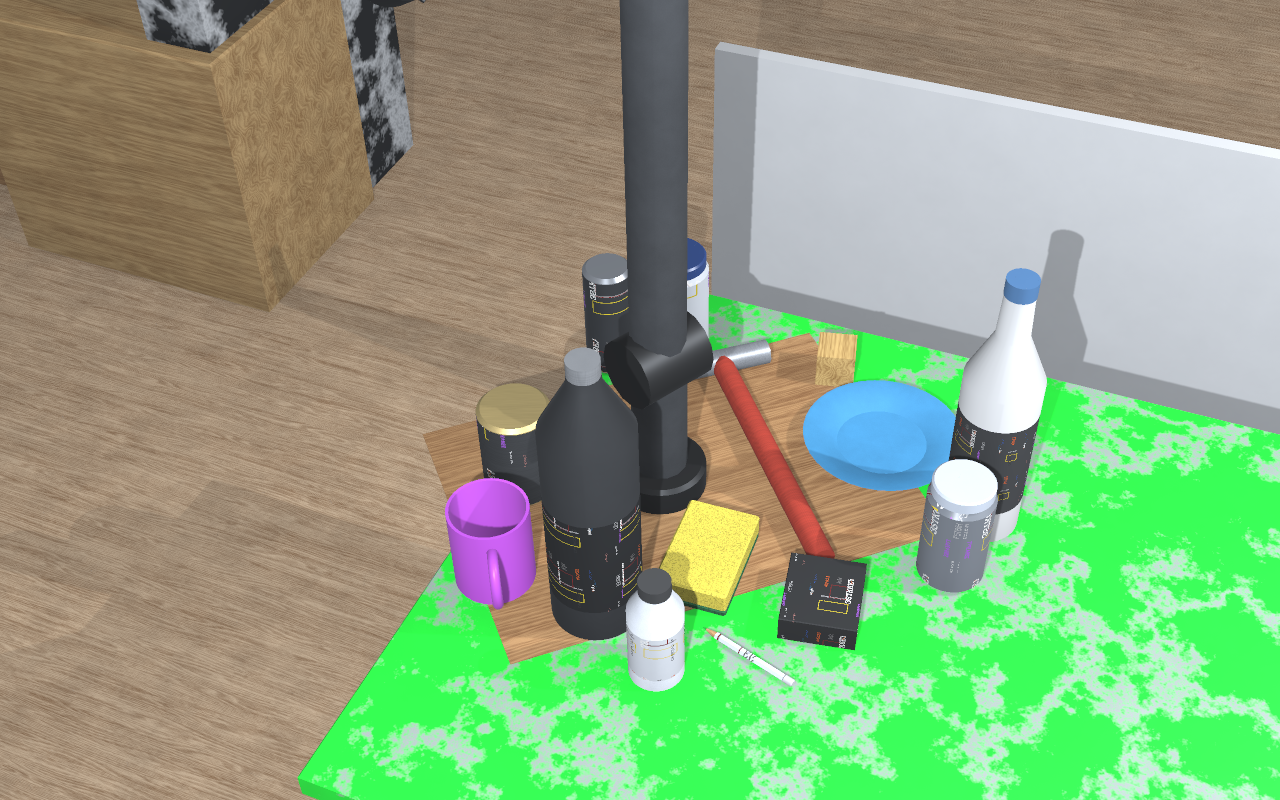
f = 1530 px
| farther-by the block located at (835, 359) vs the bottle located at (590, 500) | 1.2 ft. |
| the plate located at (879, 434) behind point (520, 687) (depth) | 0.7 ft. |
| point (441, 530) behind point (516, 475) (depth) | 2.8 ft. |
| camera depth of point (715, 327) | 5.8 ft. |
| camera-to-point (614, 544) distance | 4.4 ft. |
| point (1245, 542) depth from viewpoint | 4.9 ft. |
